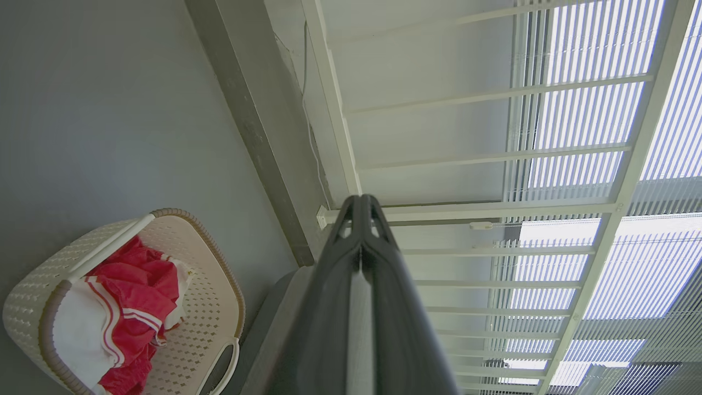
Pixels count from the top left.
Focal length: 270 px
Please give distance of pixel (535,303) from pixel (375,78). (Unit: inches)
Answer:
roughly 43.3 in
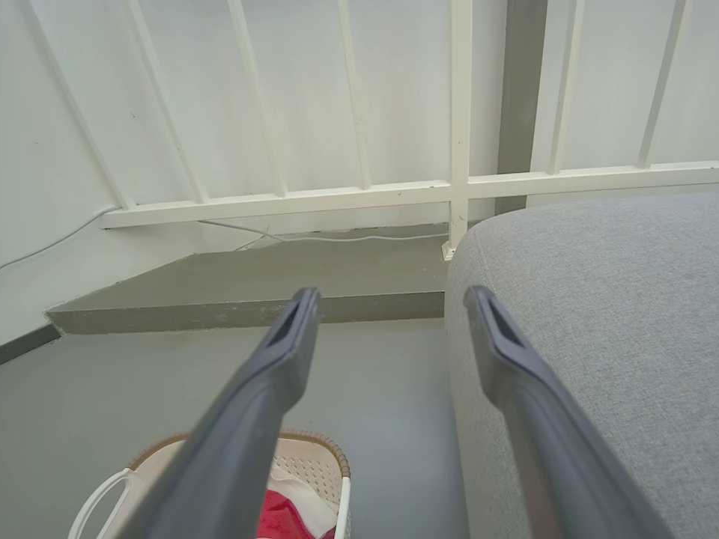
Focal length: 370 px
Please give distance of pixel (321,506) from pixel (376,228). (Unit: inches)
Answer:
roughly 27.7 in
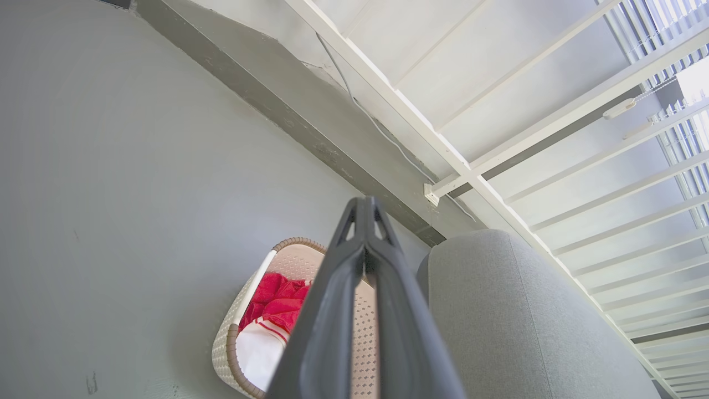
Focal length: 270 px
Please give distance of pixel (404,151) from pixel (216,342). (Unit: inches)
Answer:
roughly 33.4 in
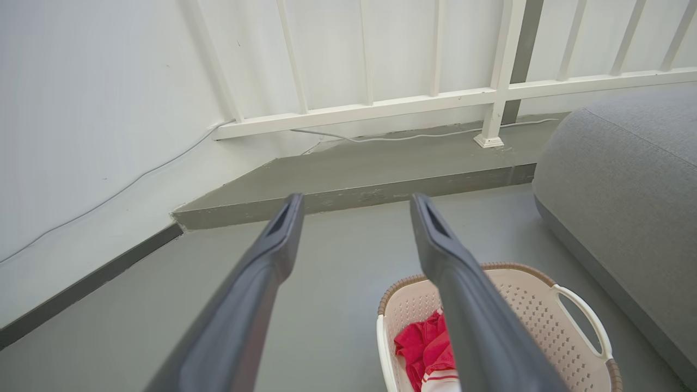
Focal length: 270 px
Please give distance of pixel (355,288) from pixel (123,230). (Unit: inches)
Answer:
roughly 24.1 in
